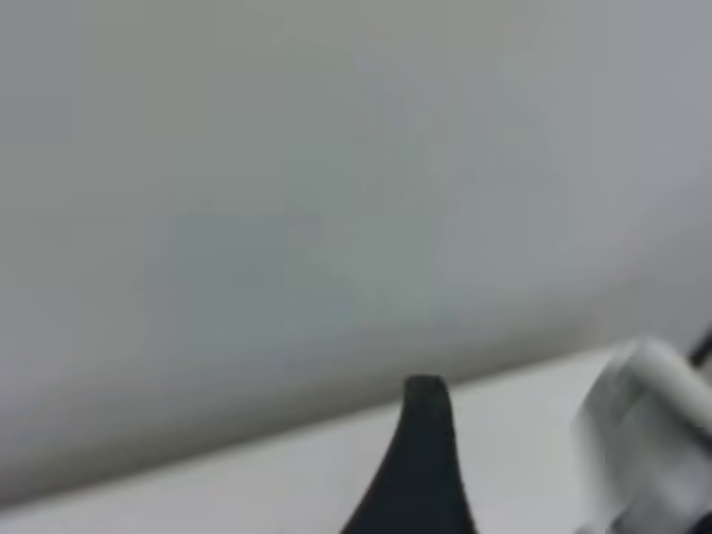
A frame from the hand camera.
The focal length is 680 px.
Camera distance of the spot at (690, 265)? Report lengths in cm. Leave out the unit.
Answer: 76.5
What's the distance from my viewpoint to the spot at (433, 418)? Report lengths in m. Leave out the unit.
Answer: 0.107
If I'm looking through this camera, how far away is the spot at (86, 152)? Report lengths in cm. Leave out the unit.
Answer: 35.9
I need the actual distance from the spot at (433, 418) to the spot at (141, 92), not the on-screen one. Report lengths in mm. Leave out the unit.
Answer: 293
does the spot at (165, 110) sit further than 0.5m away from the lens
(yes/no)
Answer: no
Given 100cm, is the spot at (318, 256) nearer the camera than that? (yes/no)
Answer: yes
